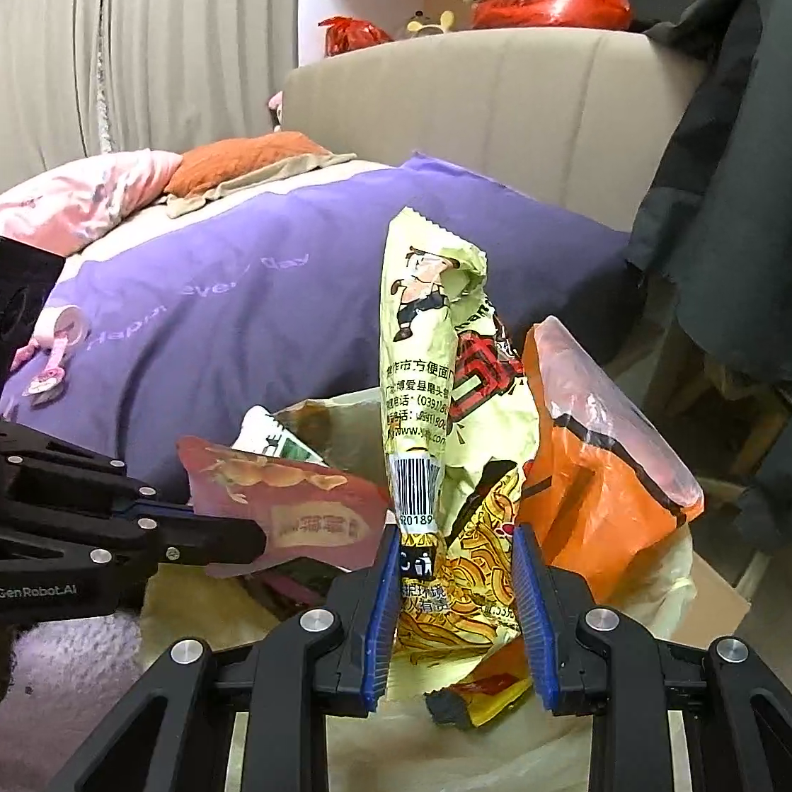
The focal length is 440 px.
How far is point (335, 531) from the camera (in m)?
0.159
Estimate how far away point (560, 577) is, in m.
0.094
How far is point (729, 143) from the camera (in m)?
0.328
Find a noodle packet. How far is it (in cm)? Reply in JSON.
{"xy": [461, 415], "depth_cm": 12.6}
